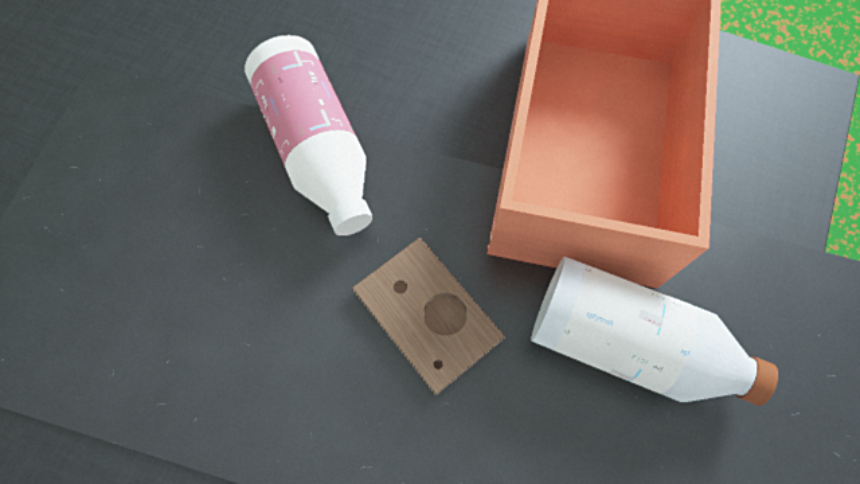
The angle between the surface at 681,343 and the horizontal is 10 deg.
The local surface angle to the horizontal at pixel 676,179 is 90 deg.
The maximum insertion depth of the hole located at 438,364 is 0.007 m.
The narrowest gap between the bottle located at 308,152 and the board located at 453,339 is 0.032 m.
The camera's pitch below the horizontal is 69 deg.
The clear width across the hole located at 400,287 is 0.011 m.
